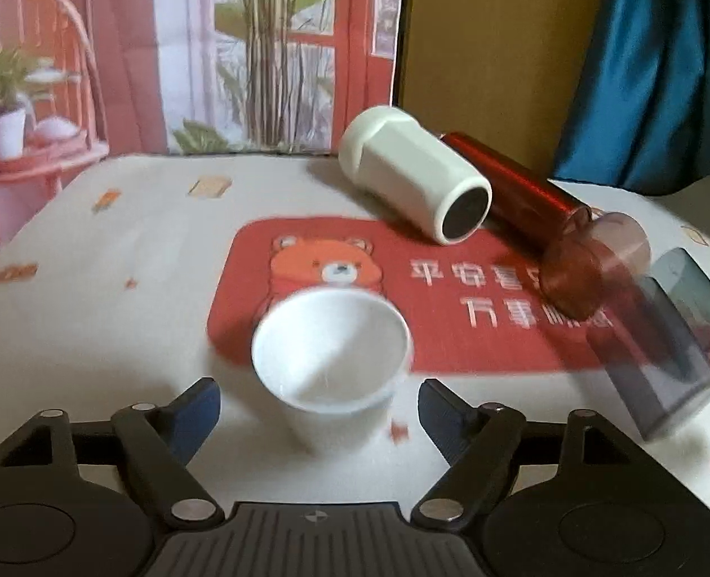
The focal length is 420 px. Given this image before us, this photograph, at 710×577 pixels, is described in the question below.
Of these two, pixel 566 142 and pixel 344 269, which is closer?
pixel 344 269

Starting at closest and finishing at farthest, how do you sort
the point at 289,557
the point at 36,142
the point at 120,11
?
the point at 289,557
the point at 120,11
the point at 36,142

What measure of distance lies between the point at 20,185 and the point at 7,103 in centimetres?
16.0

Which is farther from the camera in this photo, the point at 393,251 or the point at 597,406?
the point at 393,251

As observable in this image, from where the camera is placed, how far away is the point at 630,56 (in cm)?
39.3

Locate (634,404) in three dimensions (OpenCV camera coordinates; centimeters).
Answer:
(17.7, 7.2, 21.5)

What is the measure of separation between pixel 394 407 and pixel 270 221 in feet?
0.701

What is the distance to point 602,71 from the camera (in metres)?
0.419

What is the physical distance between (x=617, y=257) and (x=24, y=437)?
0.348m

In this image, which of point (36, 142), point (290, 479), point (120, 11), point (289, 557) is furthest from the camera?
point (36, 142)

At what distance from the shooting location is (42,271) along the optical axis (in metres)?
0.286

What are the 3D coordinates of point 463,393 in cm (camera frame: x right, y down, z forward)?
(6.6, 6.2, 24.2)

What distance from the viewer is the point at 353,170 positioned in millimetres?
391

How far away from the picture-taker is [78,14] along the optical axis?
0.434 metres

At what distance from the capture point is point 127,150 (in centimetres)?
61.7

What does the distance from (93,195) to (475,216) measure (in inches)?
15.71

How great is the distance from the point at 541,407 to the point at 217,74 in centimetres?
62.5

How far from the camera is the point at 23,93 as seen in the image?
47.7 centimetres

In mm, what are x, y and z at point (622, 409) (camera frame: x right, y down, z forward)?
(184, 81, 236)

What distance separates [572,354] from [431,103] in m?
0.502

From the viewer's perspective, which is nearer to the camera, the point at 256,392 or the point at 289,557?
the point at 289,557

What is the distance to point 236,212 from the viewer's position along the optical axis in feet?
1.245

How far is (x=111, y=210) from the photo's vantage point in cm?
36.9
